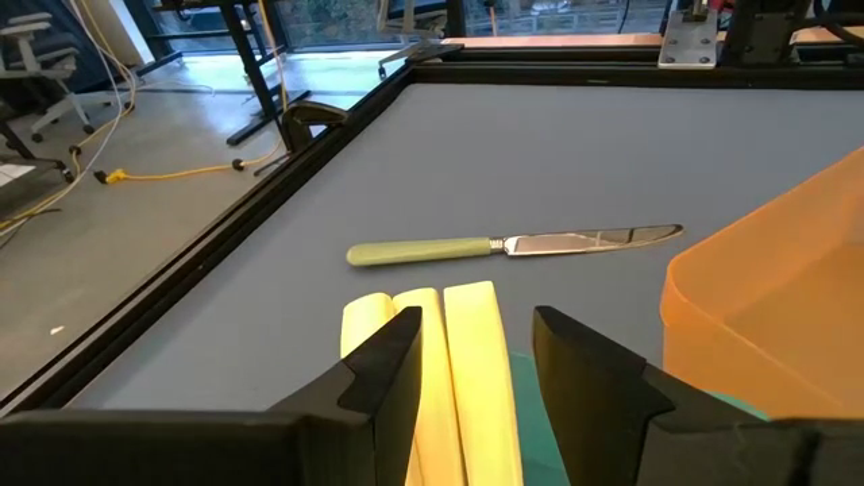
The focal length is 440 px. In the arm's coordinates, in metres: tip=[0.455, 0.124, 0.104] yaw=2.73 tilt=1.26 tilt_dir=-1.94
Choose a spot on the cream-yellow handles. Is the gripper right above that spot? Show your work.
Cream-yellow handles: at (432, 384)
Where the gripper would land: (485, 391)
Gap right in the picture ≈ -0.016 m
Gap up in the picture ≈ 0.003 m
Picture right, in the arm's axes = (cos(yaw), sin(yaw)) = (cos(2.73), sin(2.73)) = (-0.916, 0.400)
Picture up, in the arm's axes = (-sin(yaw), cos(yaw)) = (-0.400, -0.916)
Move = gap right × picture right + gap up × picture up = -0.016 × (-0.916, 0.400) + 0.003 × (-0.400, -0.916) = (0.013, -0.009) m
New position = tip + move = (0.455, 0.124) + (0.013, -0.009) = (0.468, 0.115) m
Distance to move = √(0.013² + (-0.009)²) = 0.016 m
Lined up (within 0.02 m)? 0.016 < 0.02, so yes
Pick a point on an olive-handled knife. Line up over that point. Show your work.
Olive-handled knife: at (513, 249)
Where the gripper would land: (485, 391)
Gap right in the picture ≈ 0.026 m
Gap up in the picture ≈ 0.146 m
Picture right, in the arm's axes = (cos(yaw), sin(yaw)) = (cos(2.73), sin(2.73)) = (-0.916, 0.400)
Picture up, in the arm's axes = (-sin(yaw), cos(yaw)) = (-0.400, -0.916)
Move = gap right × picture right + gap up × picture up = 0.026 × (-0.916, 0.400) + 0.146 × (-0.400, -0.916) = (-0.082, -0.123) m
New position = tip + move = (0.455, 0.124) + (-0.082, -0.123) = (0.373, 0.001) m
Distance to move = √((-0.082)² + (-0.123)²) = 0.148 m
Lined up to begin with (within 0.02 m)? 0.148 ≥ 0.02, so no
